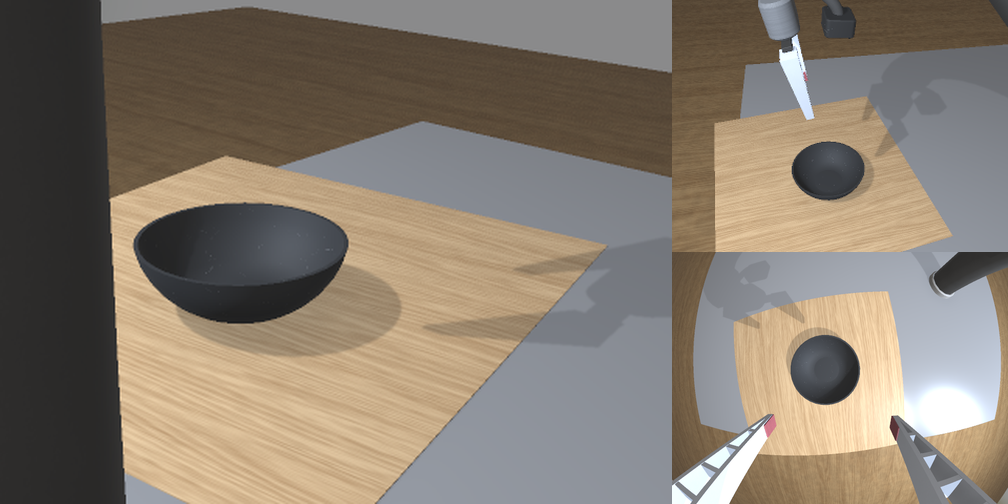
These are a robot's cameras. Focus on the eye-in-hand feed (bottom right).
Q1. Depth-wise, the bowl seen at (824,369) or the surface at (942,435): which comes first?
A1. It looks like the bowl seen at (824,369) is nearer.

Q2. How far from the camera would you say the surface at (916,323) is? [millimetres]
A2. Roughly 333 millimetres.

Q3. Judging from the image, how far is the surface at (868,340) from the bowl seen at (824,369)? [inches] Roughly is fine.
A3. Around 5 inches.

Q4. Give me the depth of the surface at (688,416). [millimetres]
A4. Roughly 1071 millimetres from the viewpoint.

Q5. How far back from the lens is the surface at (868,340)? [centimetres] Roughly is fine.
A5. Somewhere near 34 centimetres.

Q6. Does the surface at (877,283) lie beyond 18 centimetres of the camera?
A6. yep

